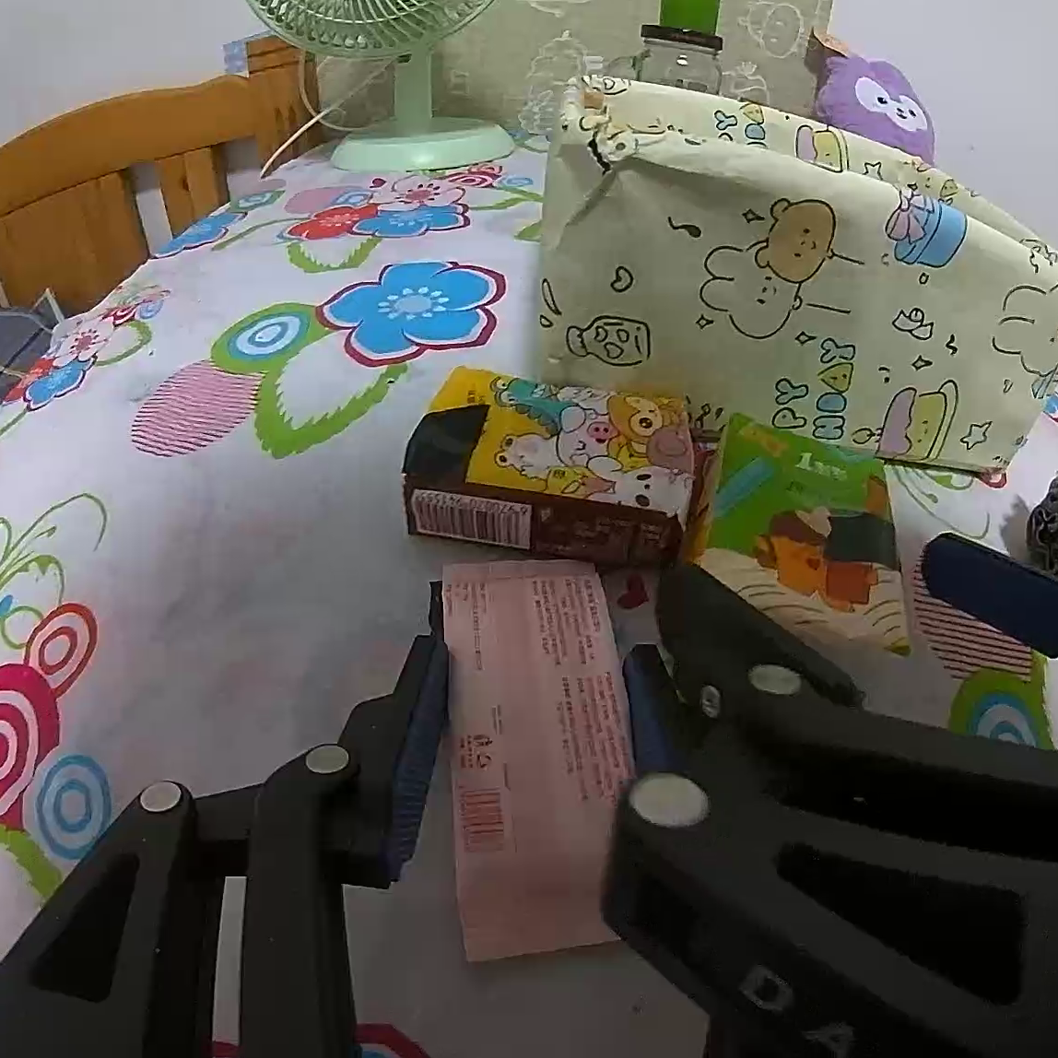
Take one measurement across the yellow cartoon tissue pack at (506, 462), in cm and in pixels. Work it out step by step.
True size ≈ 7.3 cm
Edge pixels: (406, 448), (692, 488)
Apparent size = sqrt((692 - 406)^2 + (488 - 448)^2) = 289 px
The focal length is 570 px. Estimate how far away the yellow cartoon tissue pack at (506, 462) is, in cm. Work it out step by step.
Distance = focal length * true size / apparent size = 570 * 7.3 / 289 = 14.4 cm
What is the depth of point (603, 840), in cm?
9.2
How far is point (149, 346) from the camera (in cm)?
22.1
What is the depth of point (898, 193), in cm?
10.8
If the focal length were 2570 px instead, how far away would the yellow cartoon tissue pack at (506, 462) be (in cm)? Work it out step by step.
Distance = focal length * true size / apparent size = 2570 * 7.3 / 289 = 64.9 cm
